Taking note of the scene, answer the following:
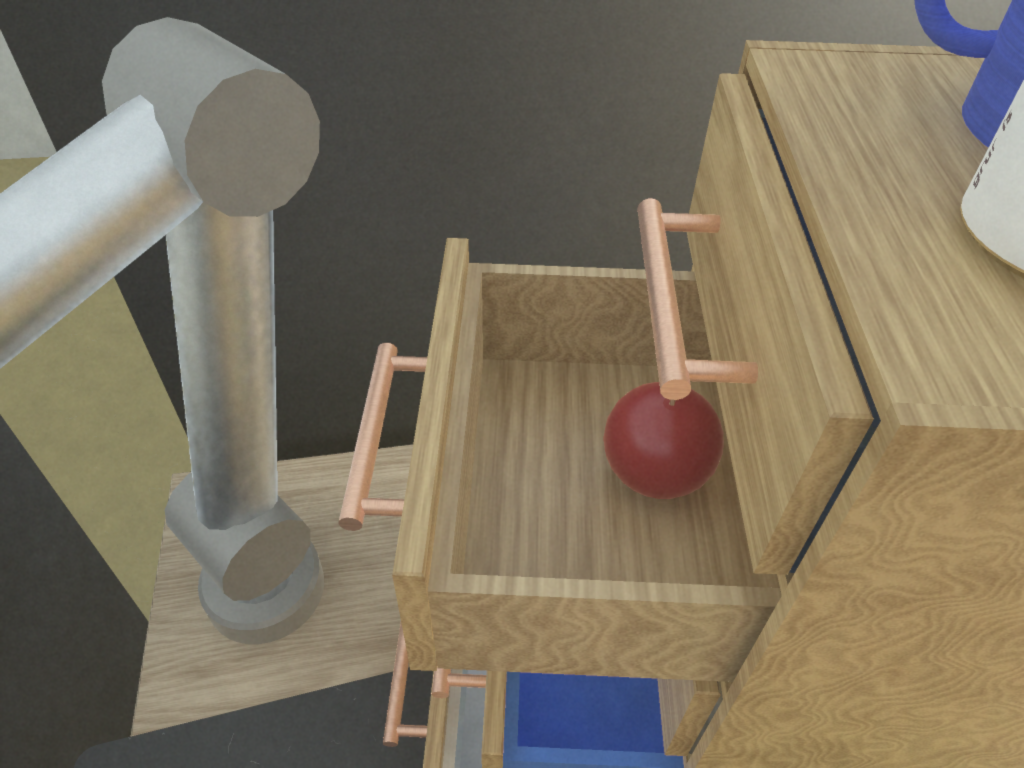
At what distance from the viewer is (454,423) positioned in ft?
1.163

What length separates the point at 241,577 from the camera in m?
0.589

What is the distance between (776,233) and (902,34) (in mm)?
546

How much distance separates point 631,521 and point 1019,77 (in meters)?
0.251

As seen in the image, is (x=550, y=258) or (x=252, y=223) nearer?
(x=252, y=223)

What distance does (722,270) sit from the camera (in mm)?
334

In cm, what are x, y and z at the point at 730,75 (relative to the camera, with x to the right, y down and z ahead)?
(10.0, -14.1, 35.1)

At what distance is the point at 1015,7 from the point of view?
0.906ft

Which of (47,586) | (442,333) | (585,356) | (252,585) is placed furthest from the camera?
(47,586)

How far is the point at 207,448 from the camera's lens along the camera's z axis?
0.532m

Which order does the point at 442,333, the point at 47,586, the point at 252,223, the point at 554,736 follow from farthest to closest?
the point at 47,586 → the point at 554,736 → the point at 252,223 → the point at 442,333

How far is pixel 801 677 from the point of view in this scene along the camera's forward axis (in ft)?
1.012

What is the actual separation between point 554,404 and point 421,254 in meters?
0.356

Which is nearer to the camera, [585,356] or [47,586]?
[585,356]

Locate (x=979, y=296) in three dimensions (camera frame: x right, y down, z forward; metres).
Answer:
(0.141, -0.026, 0.231)

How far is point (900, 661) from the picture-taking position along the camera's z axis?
0.965 feet

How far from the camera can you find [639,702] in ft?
1.740

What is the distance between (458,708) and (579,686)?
0.090 metres

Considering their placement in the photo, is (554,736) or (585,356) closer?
(585,356)

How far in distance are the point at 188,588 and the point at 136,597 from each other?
92.1cm

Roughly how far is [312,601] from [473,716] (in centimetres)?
17.3

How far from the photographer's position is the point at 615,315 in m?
0.450

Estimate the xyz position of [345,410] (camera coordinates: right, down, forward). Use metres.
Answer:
(-0.197, 0.031, 0.906)
